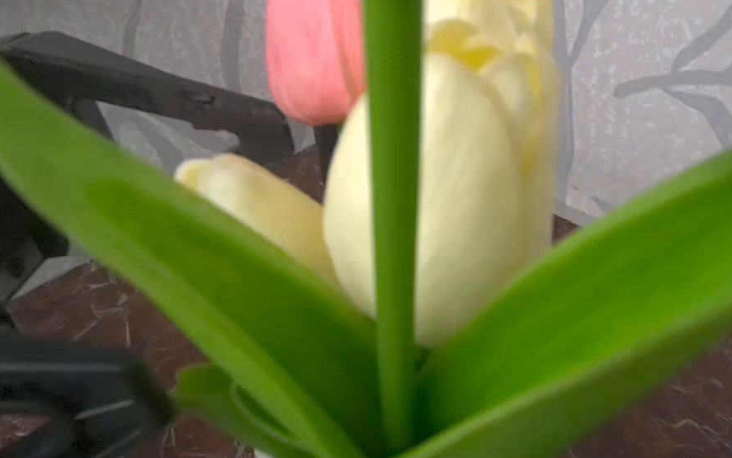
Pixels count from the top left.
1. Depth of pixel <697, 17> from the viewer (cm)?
40.7
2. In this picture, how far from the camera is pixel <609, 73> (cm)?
49.6
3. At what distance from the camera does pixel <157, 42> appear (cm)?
70.8
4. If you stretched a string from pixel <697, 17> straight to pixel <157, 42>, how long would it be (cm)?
60.4
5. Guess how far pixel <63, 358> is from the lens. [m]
0.090
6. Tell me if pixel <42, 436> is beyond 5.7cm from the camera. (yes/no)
yes
